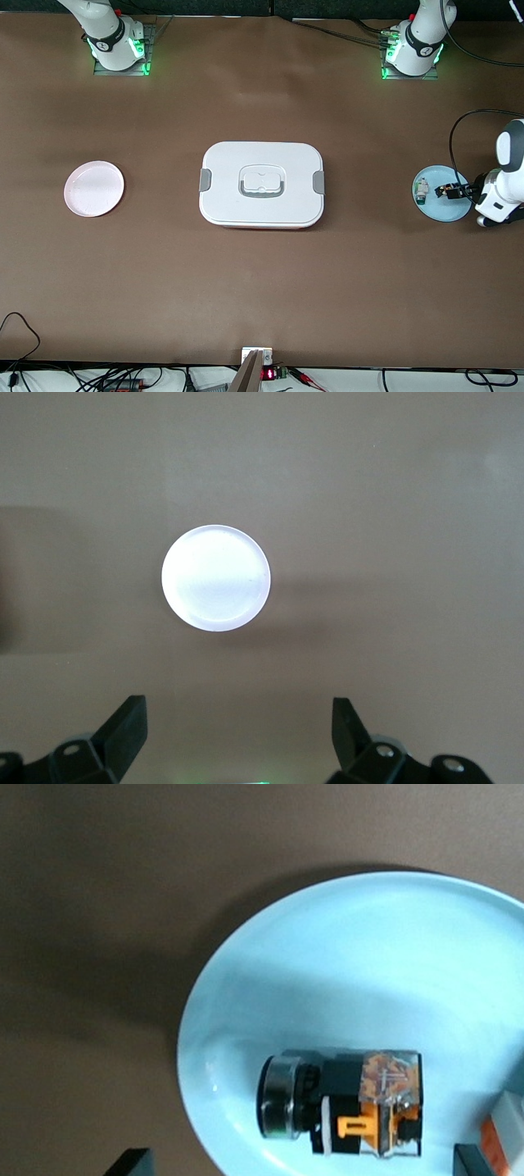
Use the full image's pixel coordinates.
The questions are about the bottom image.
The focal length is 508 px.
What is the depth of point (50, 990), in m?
0.231
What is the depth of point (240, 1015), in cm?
22.1
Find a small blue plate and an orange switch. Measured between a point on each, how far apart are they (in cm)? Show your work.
Small blue plate: at (400, 949), depth: about 20.5 cm
Orange switch: at (343, 1101), depth: about 19.7 cm
Offset in the image plane: about 6.4 cm
Depth offset = 20.5 - 19.7 = 0.8 cm
Distance = sqrt(offset in the image plane^2 + depth offset^2) = sqrt(6.4^2 + 0.8^2) = 6.4 cm
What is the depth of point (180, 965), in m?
0.220
